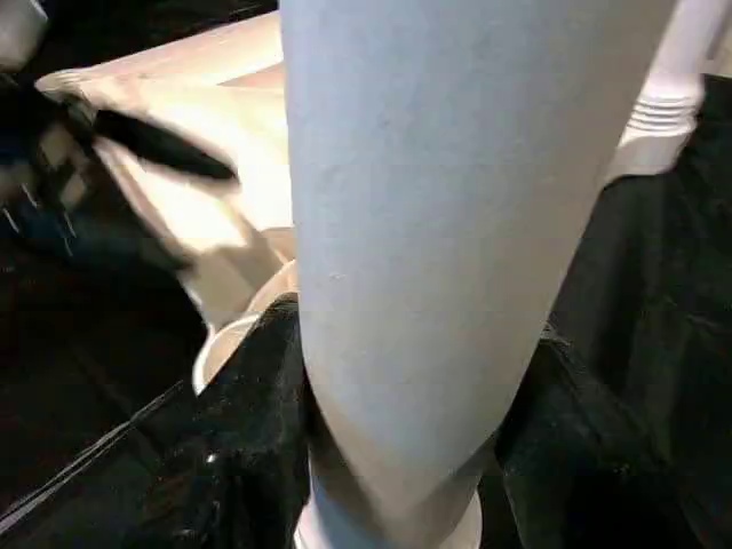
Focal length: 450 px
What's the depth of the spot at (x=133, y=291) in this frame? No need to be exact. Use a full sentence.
The spot at (x=133, y=291) lies at roughly 10 in from the camera.
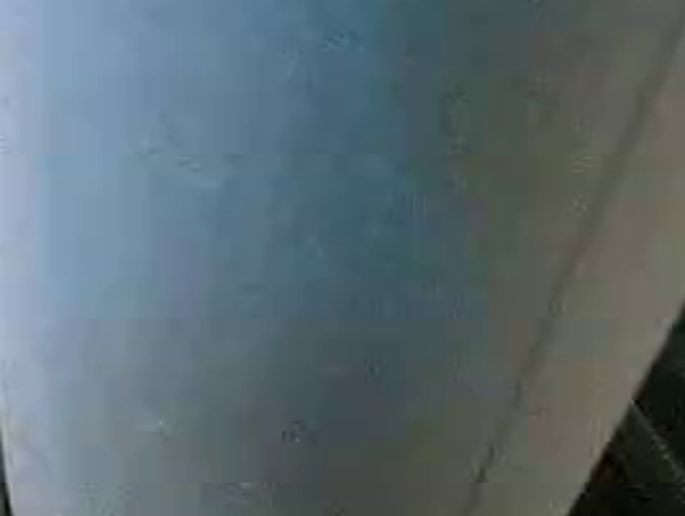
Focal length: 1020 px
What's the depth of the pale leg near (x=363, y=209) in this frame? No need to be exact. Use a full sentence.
The pale leg near (x=363, y=209) lies at roughly 2 in from the camera.
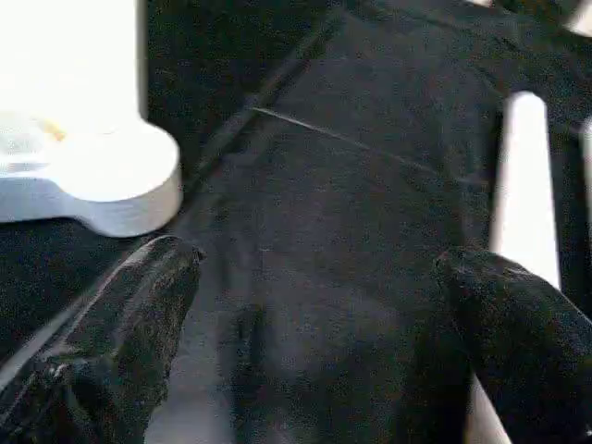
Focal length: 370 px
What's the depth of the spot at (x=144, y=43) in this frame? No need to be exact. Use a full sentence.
The spot at (x=144, y=43) lies at roughly 10 in from the camera.
